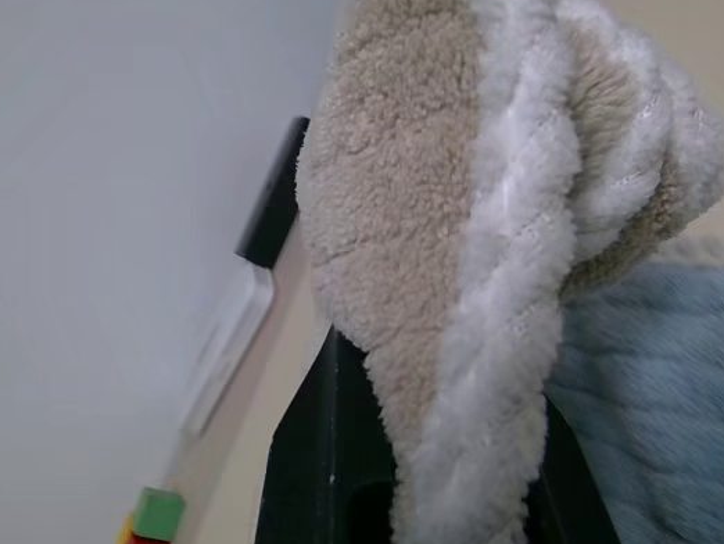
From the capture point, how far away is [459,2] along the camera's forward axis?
64 mm

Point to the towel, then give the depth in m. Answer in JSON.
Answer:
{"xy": [466, 217], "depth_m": 0.061}

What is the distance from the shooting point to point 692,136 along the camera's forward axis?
74 millimetres

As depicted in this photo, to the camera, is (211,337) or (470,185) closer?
(470,185)

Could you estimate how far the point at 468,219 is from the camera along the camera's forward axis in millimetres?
61

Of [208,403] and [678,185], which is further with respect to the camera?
[208,403]

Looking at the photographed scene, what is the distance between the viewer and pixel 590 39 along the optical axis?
0.226ft

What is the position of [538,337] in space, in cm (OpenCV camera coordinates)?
(1.8, 0.7, 5.8)

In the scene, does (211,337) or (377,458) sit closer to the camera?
(377,458)

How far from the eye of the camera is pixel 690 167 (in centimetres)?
7.4

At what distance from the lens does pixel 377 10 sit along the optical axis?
69 mm

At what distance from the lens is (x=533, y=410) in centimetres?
5.9

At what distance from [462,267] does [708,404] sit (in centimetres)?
6.0

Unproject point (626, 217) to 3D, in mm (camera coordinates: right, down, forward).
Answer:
(34, -7, 71)

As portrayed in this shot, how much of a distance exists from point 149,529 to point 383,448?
1.844 feet

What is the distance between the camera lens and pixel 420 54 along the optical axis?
0.066 m

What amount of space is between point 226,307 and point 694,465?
1.791 ft
